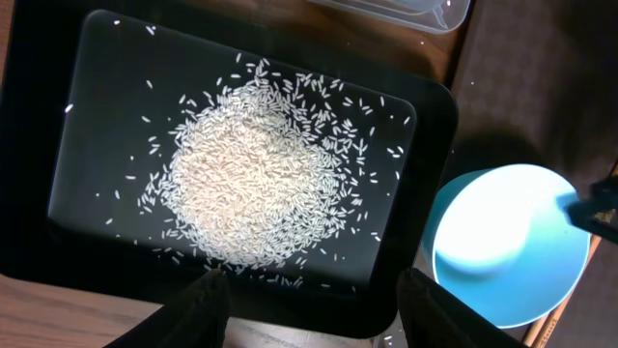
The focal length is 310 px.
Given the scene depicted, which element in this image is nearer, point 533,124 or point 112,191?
point 112,191

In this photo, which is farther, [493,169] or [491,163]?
[491,163]

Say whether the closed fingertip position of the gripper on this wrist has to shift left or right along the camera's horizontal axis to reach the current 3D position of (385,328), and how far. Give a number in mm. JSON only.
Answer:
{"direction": "right", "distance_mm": 54}

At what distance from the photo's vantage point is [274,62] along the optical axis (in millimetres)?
226

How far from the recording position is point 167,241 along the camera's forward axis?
0.236 m

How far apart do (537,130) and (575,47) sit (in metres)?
0.072

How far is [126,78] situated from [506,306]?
33.6cm

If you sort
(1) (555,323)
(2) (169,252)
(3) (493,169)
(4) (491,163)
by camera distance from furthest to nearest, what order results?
(1) (555,323) > (4) (491,163) > (2) (169,252) > (3) (493,169)

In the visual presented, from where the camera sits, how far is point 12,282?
22.7cm

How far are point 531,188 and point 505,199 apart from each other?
21 millimetres

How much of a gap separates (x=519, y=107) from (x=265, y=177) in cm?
21.3

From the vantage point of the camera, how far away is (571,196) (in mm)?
220

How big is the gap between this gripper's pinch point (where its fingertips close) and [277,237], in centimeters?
15.2

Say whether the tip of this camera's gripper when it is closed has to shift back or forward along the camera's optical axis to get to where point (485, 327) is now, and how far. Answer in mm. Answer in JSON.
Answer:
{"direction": "back", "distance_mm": 35}

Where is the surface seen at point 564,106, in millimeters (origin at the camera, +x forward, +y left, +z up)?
(258, -210, 56)

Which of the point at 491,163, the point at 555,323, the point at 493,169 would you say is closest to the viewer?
the point at 493,169

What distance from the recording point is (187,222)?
0.771 ft

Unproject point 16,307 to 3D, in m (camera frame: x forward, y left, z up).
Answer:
(0.230, 0.218, -0.099)

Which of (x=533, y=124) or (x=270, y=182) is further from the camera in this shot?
(x=533, y=124)

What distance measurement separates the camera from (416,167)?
0.242 metres

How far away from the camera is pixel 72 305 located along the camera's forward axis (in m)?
0.235

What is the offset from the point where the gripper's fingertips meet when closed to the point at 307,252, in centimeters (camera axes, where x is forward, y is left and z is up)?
(15.5, 0.2, -2.8)

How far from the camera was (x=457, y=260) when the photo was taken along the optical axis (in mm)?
266

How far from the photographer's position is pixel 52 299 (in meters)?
0.233

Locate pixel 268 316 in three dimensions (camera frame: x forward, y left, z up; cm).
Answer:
(21.6, 2.9, -9.8)

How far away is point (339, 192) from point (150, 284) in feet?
0.491

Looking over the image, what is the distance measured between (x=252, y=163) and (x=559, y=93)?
0.256 metres
